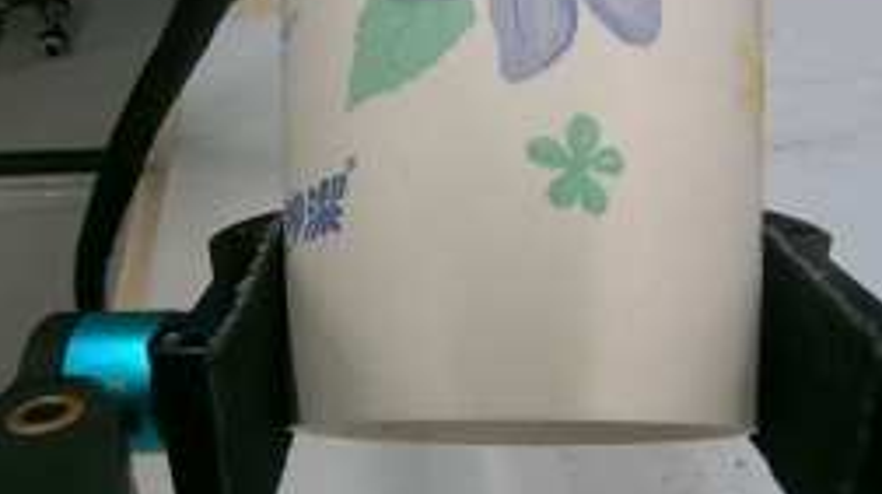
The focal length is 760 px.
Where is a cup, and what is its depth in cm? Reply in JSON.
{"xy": [523, 152], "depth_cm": 7.9}
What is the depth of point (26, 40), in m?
1.77
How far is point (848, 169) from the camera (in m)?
0.36
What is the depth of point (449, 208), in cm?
8.0
